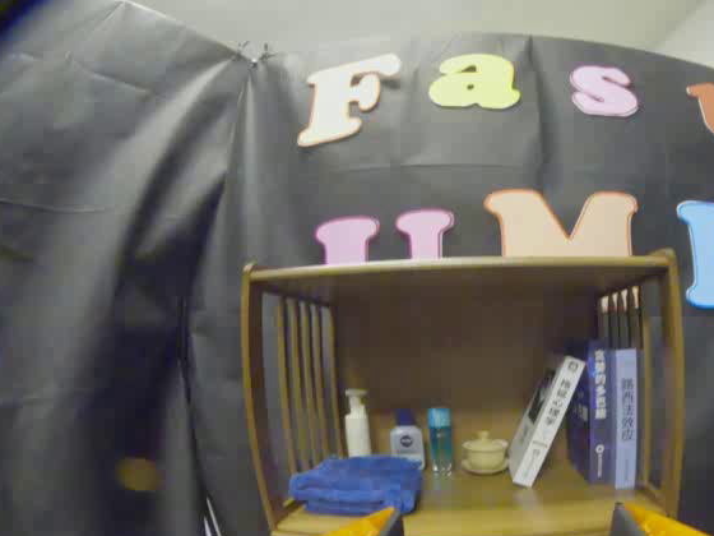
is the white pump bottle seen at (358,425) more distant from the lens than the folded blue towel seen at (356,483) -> yes
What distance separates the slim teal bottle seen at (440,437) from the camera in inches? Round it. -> ~27 in
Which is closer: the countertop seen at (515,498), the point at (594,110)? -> the countertop seen at (515,498)
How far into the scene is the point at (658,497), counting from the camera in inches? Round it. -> ~14 in
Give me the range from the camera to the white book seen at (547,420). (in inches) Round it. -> ~22 in
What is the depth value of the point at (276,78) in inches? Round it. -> ~45 in
